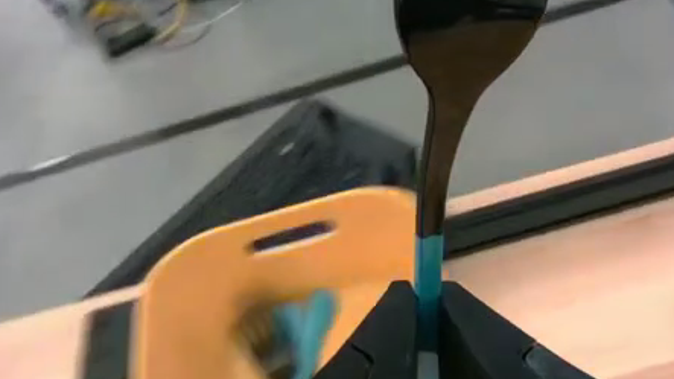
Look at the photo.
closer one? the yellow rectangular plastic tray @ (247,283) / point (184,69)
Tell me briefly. It's the yellow rectangular plastic tray @ (247,283).
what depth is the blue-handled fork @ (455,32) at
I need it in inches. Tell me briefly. It's roughly 3.0 inches from the lens.
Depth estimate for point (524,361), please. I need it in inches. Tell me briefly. 2.6 inches or so.
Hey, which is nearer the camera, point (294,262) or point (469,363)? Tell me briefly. Point (469,363) sits closer.
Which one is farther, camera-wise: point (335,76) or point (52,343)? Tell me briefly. Point (335,76) sits farther back.
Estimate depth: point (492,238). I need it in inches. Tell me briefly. Close to 11.8 inches.
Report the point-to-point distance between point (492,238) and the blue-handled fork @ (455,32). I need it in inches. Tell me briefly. My estimate is 9.5 inches.
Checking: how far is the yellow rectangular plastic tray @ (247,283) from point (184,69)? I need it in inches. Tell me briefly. Approximately 78.0 inches.
